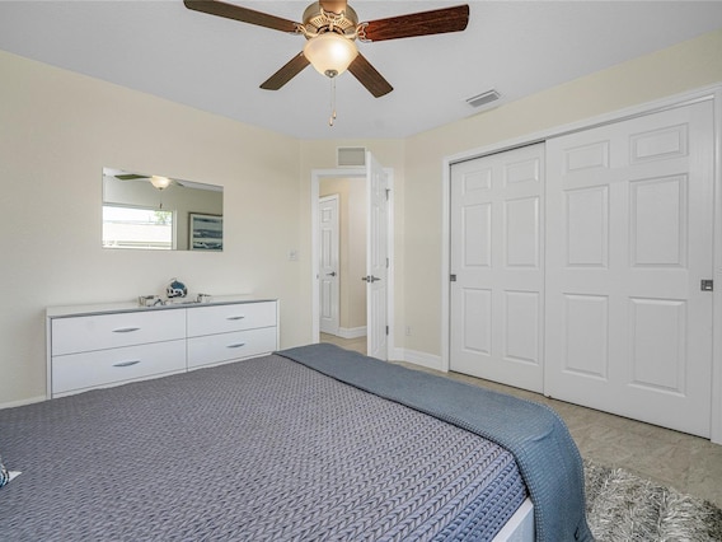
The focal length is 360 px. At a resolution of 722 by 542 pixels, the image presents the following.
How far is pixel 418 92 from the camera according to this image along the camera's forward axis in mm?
2927

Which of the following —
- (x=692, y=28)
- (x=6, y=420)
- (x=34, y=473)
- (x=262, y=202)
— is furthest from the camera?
(x=262, y=202)

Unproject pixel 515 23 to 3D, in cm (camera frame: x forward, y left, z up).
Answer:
(211, -90, 145)

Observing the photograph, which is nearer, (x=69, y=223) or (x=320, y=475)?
(x=320, y=475)

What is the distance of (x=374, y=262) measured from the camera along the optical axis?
345 cm

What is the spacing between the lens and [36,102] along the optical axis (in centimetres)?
249

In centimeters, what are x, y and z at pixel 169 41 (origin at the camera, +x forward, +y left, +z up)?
(228, 123, 147)

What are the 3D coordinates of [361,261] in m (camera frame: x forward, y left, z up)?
(5.43, -0.01, 0.14)

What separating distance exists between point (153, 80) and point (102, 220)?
116 cm

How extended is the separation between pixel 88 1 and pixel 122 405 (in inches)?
85.7

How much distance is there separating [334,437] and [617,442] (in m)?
2.11

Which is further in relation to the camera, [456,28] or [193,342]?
[193,342]

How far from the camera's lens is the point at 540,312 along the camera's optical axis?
3020mm

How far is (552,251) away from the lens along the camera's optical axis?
9.58 ft

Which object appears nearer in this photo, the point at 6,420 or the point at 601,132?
the point at 6,420

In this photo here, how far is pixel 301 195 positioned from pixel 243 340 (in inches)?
71.8

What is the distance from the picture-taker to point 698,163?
228 centimetres

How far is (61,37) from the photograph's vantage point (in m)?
2.24

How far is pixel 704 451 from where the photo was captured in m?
2.12

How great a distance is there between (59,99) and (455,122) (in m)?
3.27

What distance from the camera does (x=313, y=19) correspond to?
156 centimetres

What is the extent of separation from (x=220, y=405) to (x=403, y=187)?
3.26m

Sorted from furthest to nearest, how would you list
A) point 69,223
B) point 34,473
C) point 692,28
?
1. point 69,223
2. point 692,28
3. point 34,473
